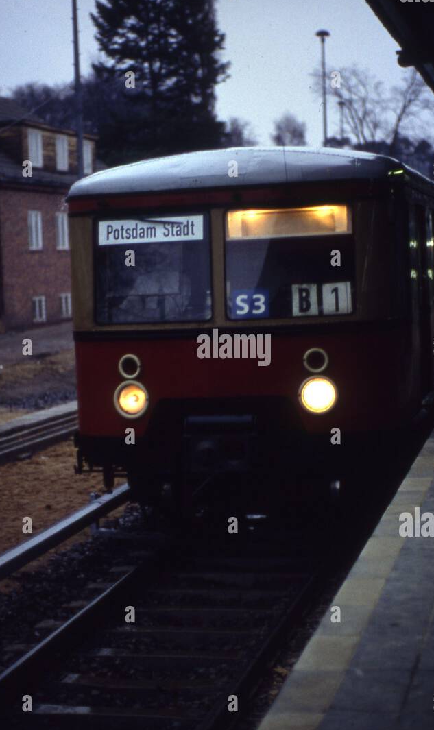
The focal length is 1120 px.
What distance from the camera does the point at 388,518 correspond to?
7105 millimetres

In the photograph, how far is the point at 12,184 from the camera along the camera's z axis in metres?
33.3

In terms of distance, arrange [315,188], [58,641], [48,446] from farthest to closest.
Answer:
1. [48,446]
2. [315,188]
3. [58,641]

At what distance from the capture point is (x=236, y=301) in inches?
320

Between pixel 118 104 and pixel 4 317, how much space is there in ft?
120

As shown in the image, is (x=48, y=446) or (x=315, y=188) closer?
(x=315, y=188)

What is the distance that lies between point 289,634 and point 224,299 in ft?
8.24

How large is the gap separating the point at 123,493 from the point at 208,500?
4.12 ft

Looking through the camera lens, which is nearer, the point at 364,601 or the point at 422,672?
the point at 422,672

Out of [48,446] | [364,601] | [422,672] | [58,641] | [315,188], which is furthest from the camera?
[48,446]

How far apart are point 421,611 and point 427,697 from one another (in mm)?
1041

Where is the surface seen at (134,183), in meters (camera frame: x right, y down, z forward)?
(-0.61, -1.34, 8.29)

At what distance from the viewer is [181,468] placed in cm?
821

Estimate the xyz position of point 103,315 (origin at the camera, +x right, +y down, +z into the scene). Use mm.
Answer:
(-852, -372, 8449)

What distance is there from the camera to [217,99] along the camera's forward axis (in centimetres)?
4979

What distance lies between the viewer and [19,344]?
29607 millimetres

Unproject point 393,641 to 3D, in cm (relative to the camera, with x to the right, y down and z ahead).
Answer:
(77, 121, 488)

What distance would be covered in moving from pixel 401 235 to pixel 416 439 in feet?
10.3

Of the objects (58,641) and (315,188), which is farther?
(315,188)

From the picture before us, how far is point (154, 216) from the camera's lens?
27.3 ft

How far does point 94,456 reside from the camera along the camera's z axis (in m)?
8.47

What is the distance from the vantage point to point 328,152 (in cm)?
823

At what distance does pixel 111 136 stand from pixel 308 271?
131 ft
